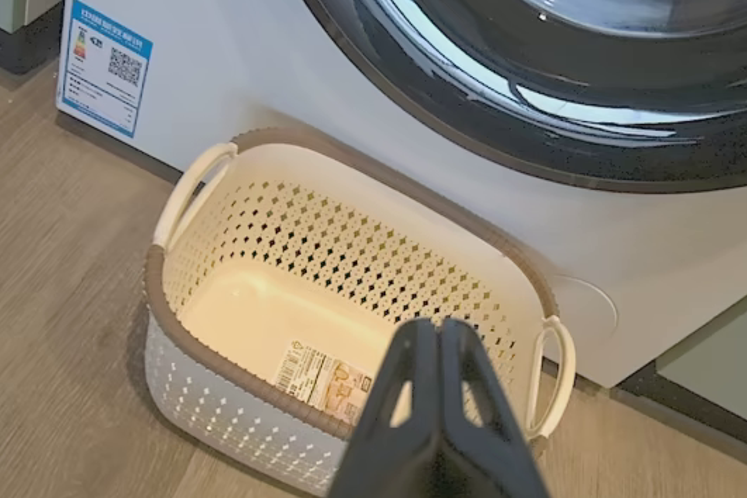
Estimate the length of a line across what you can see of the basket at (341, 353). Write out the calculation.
Physical size ≈ 24.9 cm
Opposite edges: (278, 480), (424, 188)
Apparent size = √((424 − 278)² + (480 − 188)²) = 326 px
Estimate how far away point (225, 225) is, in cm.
56.1
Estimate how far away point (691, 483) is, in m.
0.717
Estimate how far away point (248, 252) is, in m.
0.598
